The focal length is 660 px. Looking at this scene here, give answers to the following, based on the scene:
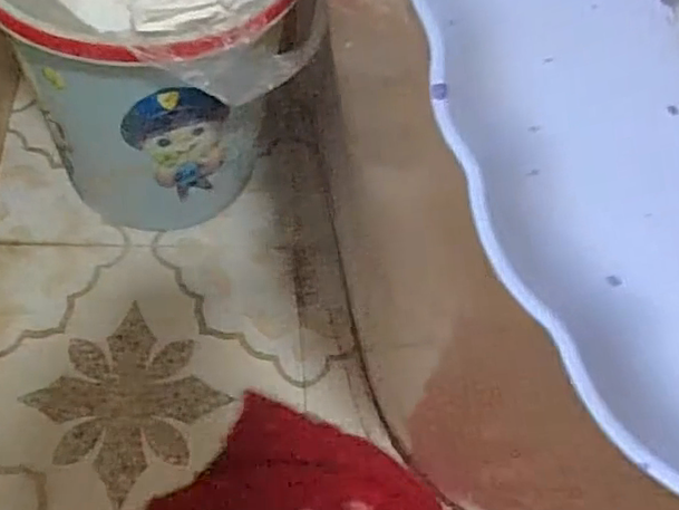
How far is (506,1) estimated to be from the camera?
217mm

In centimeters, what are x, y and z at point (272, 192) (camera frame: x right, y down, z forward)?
(-6.8, -6.1, 64.9)

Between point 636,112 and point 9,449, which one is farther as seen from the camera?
point 9,449

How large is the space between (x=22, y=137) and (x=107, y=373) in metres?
0.277

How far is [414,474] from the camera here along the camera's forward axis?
0.537 meters

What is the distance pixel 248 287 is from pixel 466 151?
42.4 centimetres

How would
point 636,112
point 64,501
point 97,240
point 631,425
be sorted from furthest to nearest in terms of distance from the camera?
point 97,240, point 64,501, point 636,112, point 631,425

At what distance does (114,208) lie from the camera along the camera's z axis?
0.610 m

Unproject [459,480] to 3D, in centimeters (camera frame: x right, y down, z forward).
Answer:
(9.1, 17.8, 54.3)

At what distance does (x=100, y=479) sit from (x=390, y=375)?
251 millimetres

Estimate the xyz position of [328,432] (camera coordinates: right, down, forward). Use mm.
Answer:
(-12, 145, 549)

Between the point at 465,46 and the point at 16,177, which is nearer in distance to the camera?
the point at 465,46

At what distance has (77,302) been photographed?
1.873 ft

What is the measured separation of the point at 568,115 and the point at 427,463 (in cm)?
40.1

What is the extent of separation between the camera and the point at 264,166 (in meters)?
0.652

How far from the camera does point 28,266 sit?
0.588 meters

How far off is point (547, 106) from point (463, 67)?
0.030 meters

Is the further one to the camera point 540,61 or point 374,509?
point 374,509

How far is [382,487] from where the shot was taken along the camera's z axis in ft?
1.732

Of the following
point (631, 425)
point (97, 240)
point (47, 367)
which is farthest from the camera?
point (97, 240)

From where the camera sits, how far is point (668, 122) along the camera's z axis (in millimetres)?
203

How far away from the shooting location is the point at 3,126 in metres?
0.644

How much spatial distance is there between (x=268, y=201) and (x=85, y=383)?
241 millimetres
